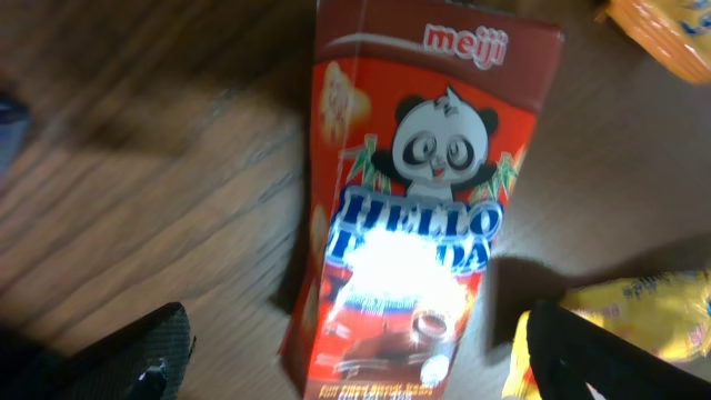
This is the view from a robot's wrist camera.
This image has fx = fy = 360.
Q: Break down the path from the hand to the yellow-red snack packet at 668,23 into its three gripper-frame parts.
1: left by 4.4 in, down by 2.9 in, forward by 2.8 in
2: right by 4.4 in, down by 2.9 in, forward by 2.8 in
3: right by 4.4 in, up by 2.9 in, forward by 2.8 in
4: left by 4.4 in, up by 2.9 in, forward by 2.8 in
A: 3: right by 4.4 in, up by 2.9 in, forward by 2.8 in
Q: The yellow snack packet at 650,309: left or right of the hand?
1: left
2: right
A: 2: right
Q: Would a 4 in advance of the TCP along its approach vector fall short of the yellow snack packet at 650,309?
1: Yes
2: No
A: 2: No
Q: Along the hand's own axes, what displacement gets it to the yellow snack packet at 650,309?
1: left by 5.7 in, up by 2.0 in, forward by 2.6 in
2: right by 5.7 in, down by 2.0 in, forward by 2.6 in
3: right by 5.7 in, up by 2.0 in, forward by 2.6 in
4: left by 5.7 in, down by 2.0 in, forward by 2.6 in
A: 2: right by 5.7 in, down by 2.0 in, forward by 2.6 in
